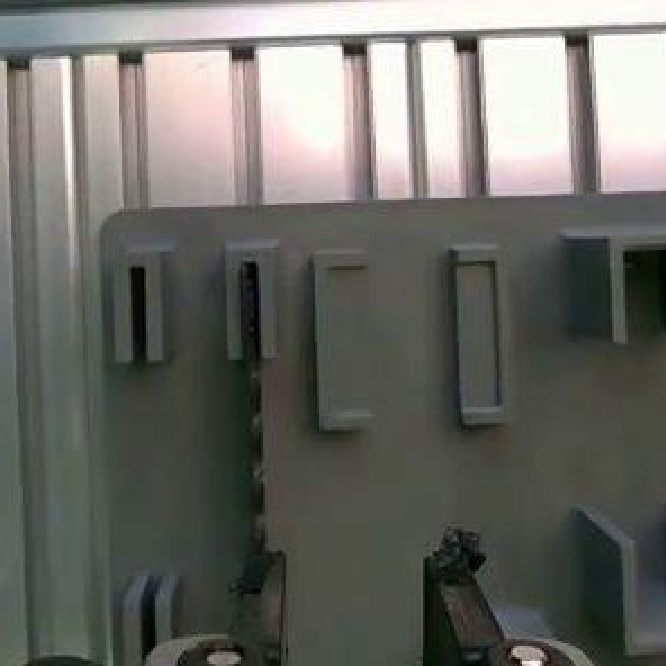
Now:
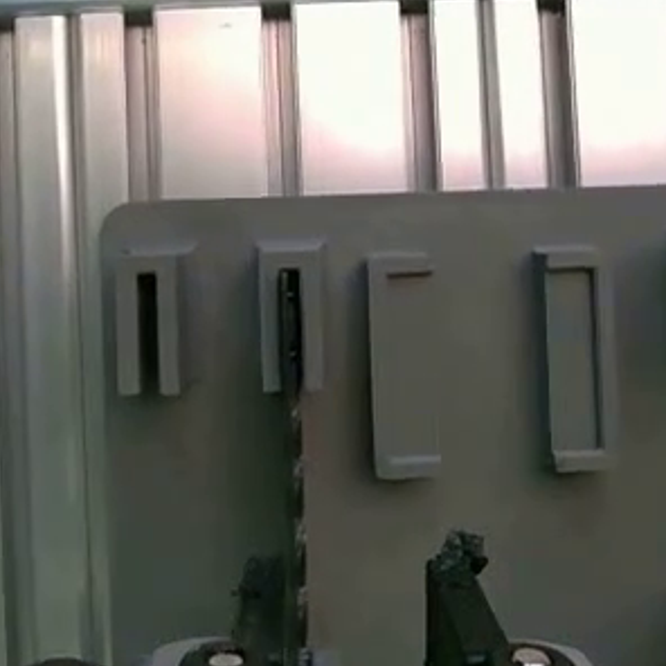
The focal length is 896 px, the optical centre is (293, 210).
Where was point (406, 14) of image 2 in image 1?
[349, 54]
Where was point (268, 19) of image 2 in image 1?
[236, 58]
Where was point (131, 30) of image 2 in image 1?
[125, 67]
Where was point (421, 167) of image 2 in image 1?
[361, 179]
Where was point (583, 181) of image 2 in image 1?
[492, 191]
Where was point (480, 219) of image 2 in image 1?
[405, 223]
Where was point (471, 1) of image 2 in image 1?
[401, 45]
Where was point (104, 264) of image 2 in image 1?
[103, 259]
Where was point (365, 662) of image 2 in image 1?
[313, 578]
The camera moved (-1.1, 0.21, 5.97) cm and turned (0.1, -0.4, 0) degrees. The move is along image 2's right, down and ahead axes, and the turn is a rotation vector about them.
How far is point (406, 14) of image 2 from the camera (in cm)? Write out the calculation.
In image 1: (349, 54)
Lens distortion: small
Corrected for the turn = (349, 54) rotated by (-0.1, 0.4, 0) degrees = (355, 56)
Disparity in x = 355 - 406 = -51 px
Pixels from centre = 355 - 293 = 62 px
Depth = (focal length * move right - pixels from centre * move ahead) / disparity = (896 * (-1.1) - 62 * 5.97) / (-51) = (-985.6 - 370.14) / (-51) = -1355.74 / (-51) = 26.6 cm
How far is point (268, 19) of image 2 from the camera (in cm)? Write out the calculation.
In image 1: (236, 58)
Lens distortion: small
Corrected for the turn = (236, 58) rotated by (-0.1, 0.4, 0) degrees = (242, 60)
Disparity in y = 60 - 19 = 41 px
Pixels from centre = 60 - 210 = -150 px
Depth = (focal length * move down - pixels from centre * move ahead) / disparity = (896 * 0.21 - (-150) * 5.97) / 41 = (188.16 - (-895.5)) / 41 = 1083.66 / 41 = 26.4 cm
